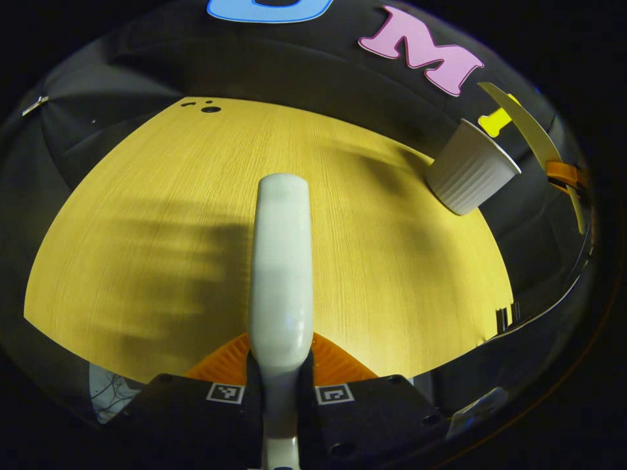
The spot at pixel (432, 158) is how far from the camera, in cm? No need to be exact. Format: JSON
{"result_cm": 73}
Estimate how far the spot at pixel (168, 263) lies from the point located at (281, 261) in the physical scene. [cm] No need to be exact. Format: JSON
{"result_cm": 17}
Distance from camera: which is greater, the point located at (281, 261) or the spot at pixel (187, 361)? Format: JSON
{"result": "spot at pixel (187, 361)"}
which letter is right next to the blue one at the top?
the pink M
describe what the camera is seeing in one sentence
A fisheye wrist-camera view of a gripper with a long pale rounded object in front of it, over a yellowish wood-grain surface with a ribbed white cup near the right edge and colorful letters on the dark background behind.
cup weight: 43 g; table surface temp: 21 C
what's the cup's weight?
The cup weighs 43 g.
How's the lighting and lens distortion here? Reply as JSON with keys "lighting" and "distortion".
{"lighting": "uneven, bright surface with shadows and dark surroundings", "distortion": "strong fisheye"}
Please report the distance between the lens and the spot at pixel (280, 92). [cm] No need to be exact. Format: JSON
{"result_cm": 49}
